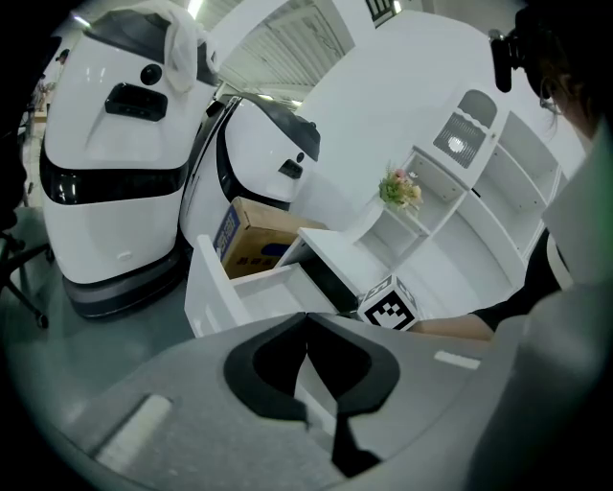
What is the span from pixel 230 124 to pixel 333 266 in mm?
724

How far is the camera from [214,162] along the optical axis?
529 millimetres

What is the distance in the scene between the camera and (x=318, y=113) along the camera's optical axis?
1.004 metres

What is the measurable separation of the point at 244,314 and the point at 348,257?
350 mm

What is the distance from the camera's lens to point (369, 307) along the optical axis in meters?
0.180

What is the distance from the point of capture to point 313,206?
1.067 metres

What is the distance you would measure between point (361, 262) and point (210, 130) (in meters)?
0.931

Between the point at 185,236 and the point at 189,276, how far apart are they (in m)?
0.683

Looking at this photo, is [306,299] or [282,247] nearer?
[306,299]

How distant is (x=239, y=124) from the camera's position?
1.559ft

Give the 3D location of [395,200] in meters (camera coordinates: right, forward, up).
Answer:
(0.317, 0.461, 0.153)

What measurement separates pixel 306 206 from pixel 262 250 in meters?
0.684

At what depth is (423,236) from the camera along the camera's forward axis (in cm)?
55.0

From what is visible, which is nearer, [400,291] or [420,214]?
[400,291]

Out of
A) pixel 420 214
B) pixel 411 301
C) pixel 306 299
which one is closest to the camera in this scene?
pixel 411 301

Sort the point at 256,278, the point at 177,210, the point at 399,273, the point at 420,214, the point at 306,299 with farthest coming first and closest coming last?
the point at 399,273 > the point at 420,214 > the point at 177,210 > the point at 306,299 > the point at 256,278

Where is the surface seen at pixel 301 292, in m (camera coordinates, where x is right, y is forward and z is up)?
(-0.018, 0.452, -0.160)

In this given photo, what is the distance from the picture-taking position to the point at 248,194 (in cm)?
61.0

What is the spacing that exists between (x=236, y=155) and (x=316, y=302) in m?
0.644

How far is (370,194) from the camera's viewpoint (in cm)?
86.4

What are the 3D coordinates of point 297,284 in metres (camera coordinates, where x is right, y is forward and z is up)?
(-0.030, 0.457, -0.133)

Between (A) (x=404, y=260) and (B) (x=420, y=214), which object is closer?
(A) (x=404, y=260)

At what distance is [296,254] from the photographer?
444 mm
